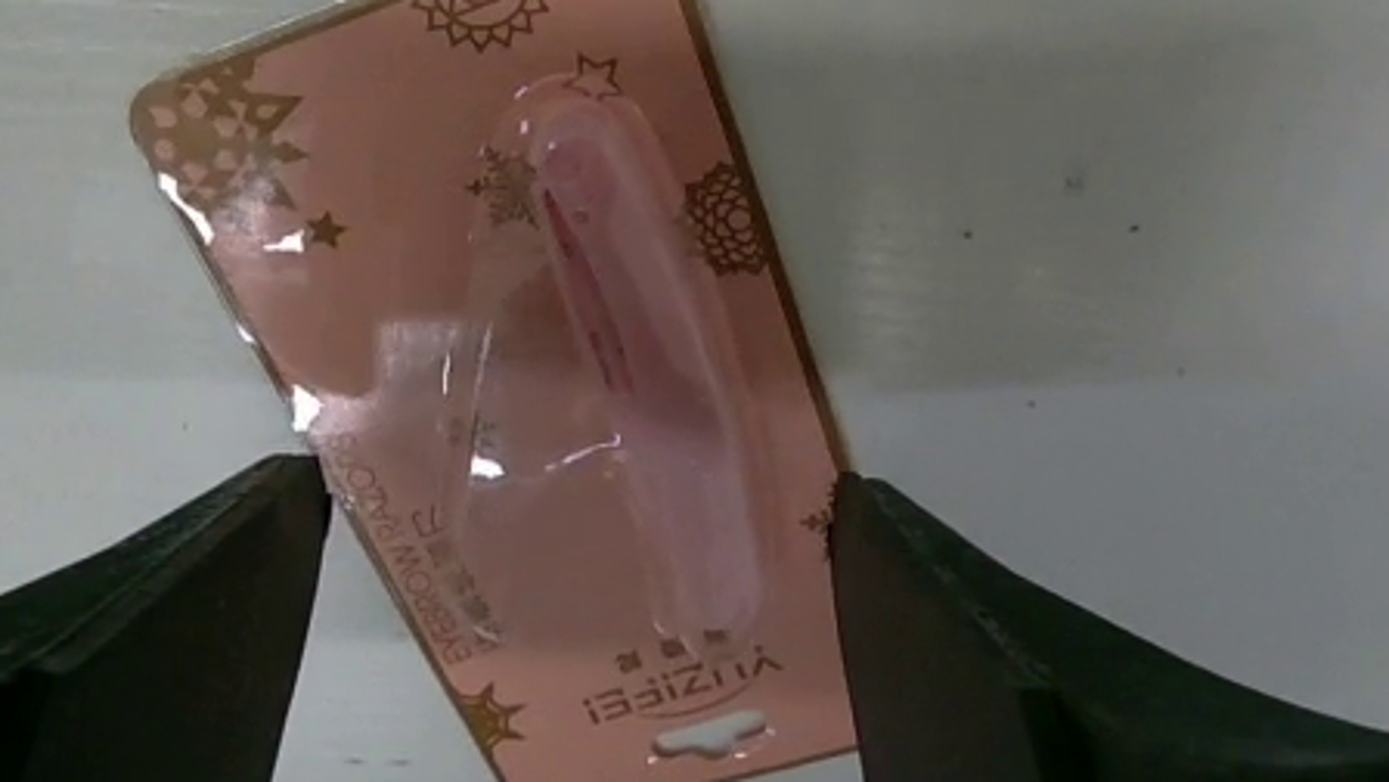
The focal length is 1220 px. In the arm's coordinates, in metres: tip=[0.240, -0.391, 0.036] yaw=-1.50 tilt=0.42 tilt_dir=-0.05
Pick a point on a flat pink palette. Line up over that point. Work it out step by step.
Flat pink palette: pixel (528, 318)
Spot straight below the gripper: (565, 407)
Error right in the picture ≈ -0.005 m
Error up in the picture ≈ 0.014 m
Picture right, in the arm's axes = (cos(yaw), sin(yaw)) = (cos(-1.50), sin(-1.50)) = (0.071, -0.997)
Picture up, in the arm's axes = (-sin(yaw), cos(yaw)) = (0.997, 0.071)
Move = error right · picture right + error up · picture up = -0.005 · (0.071, -0.997) + 0.014 · (0.997, 0.071) = (0.014, 0.006) m
New position = tip + move = (0.240, -0.391) + (0.014, 0.006) = (0.254, -0.385) m
Length of the move = √(0.014² + 0.006²) = 0.015 m
Lined up to begin with (within 0.02 m)? 0.015 < 0.02, so yes
